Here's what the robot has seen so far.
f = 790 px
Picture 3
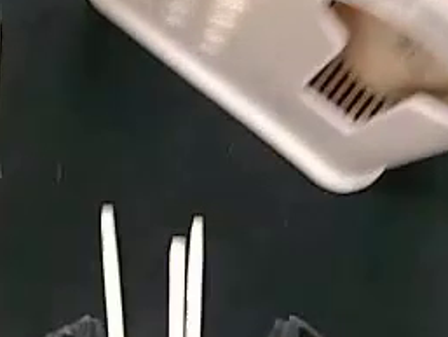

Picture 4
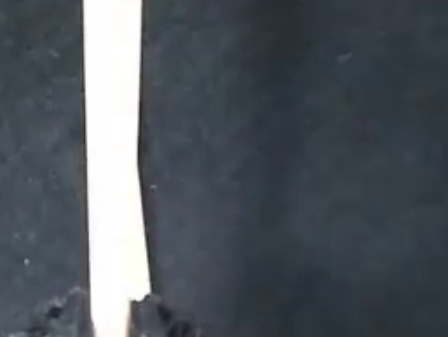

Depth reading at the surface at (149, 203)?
0.167 meters

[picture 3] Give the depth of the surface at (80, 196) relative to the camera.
0.298 meters

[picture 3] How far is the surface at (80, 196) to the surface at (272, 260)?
0.079 meters

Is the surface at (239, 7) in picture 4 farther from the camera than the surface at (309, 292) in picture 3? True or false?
False

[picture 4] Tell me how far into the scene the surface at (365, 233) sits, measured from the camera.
0.175 meters

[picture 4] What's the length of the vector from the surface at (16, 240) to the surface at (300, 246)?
0.061 meters

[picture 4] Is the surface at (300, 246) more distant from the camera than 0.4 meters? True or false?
False

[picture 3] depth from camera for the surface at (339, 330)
0.312 meters

